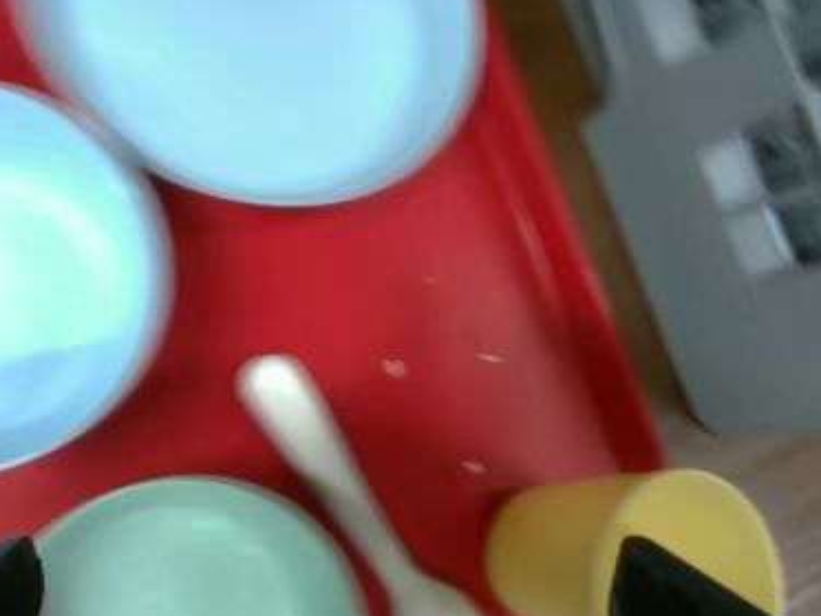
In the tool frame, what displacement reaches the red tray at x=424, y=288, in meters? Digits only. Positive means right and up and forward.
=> (0.039, -0.050, 0.209)
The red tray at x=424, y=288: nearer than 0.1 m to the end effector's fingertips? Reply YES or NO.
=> NO
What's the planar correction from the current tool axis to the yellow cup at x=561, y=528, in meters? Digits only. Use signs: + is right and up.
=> (0.079, -0.101)
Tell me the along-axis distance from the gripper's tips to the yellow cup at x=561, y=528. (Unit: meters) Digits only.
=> 0.119
